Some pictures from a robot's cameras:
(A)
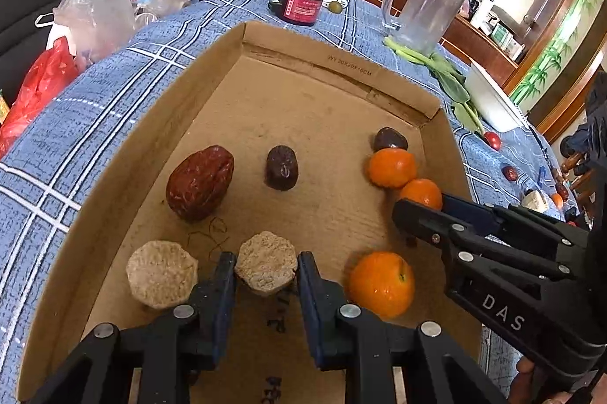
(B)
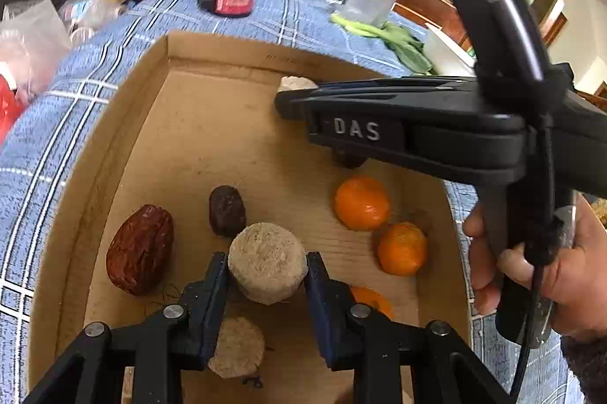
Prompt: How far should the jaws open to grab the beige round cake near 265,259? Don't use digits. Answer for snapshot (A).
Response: One inch

